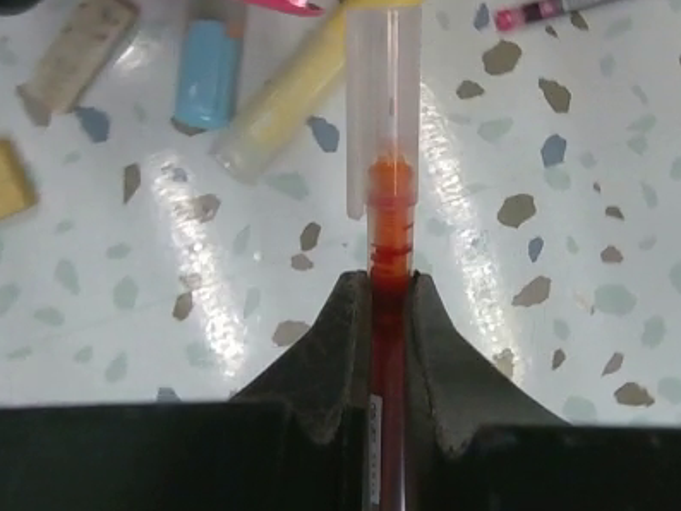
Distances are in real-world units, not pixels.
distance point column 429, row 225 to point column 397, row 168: 18 centimeters
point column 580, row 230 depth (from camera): 31 centimeters
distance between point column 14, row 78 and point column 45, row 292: 10 centimeters
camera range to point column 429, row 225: 31 centimeters
